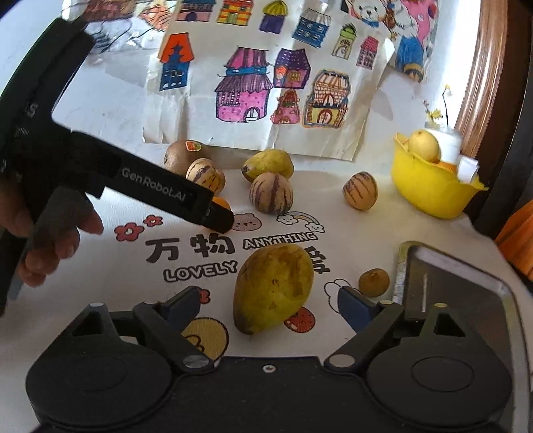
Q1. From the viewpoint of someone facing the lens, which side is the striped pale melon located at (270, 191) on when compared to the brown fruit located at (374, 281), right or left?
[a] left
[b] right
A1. b

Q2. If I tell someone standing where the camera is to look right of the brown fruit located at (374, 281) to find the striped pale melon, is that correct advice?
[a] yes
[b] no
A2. b

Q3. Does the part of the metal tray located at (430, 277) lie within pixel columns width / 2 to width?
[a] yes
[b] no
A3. a

